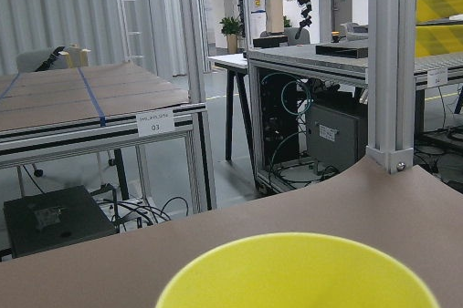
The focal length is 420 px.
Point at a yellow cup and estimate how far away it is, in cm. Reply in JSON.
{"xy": [349, 303], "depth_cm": 19.3}
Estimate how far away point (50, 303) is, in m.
0.27
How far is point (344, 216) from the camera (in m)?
0.34
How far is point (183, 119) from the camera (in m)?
0.96
